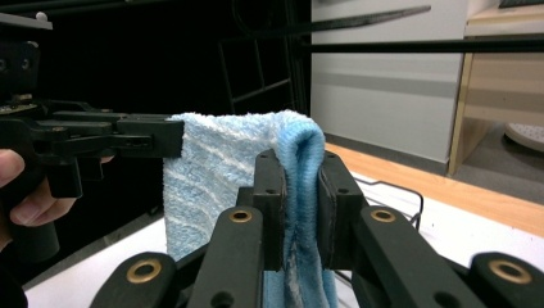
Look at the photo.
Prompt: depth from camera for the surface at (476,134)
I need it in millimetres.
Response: 1507

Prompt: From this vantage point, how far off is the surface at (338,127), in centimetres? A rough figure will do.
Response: 178

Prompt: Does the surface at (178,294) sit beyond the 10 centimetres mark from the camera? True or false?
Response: False.

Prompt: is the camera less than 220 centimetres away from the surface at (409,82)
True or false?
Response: True.

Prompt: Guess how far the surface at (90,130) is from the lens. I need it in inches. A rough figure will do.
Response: 6

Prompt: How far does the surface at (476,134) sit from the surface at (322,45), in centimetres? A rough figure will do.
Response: 99

